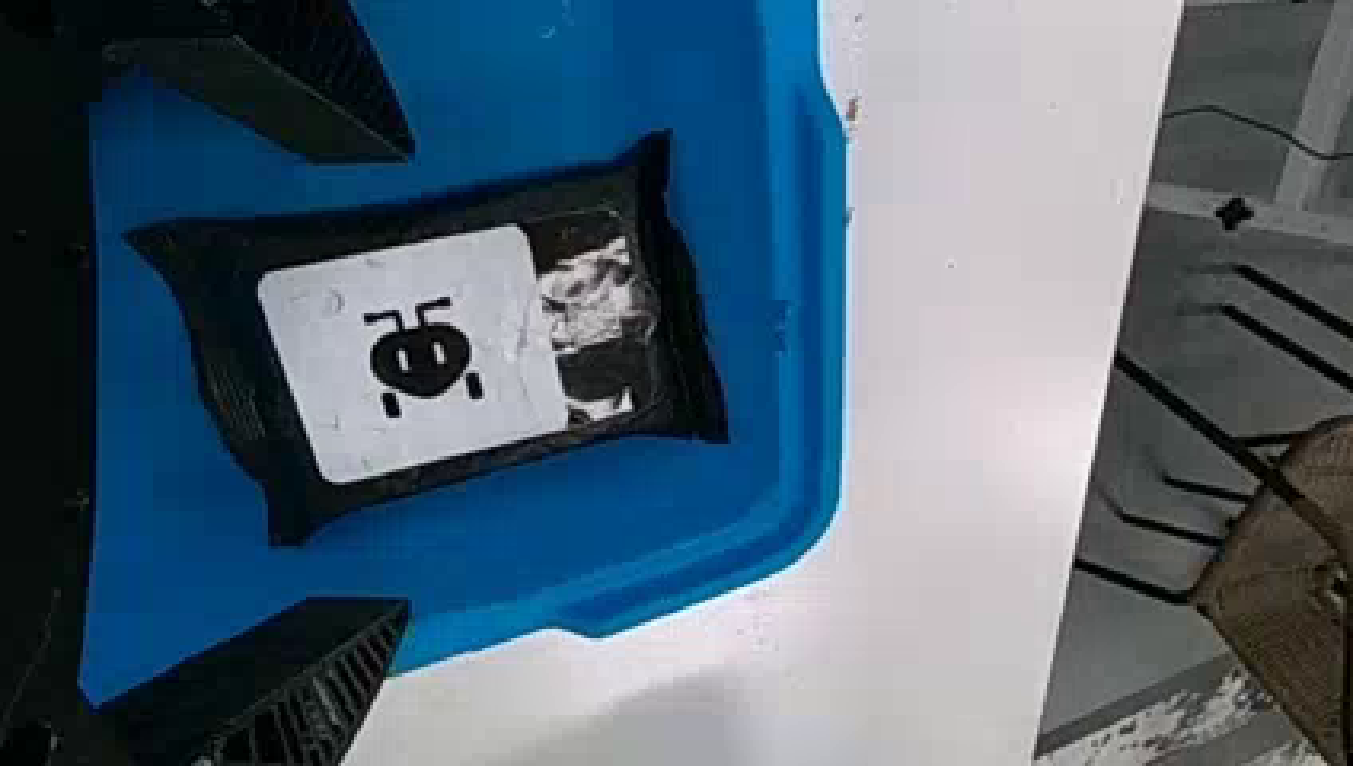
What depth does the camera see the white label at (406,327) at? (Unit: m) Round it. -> 0.18 meters
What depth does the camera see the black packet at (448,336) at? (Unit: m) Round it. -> 0.19 meters
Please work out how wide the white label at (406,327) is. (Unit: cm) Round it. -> 7 centimeters
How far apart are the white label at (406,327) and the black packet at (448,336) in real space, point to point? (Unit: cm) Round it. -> 1 centimeter
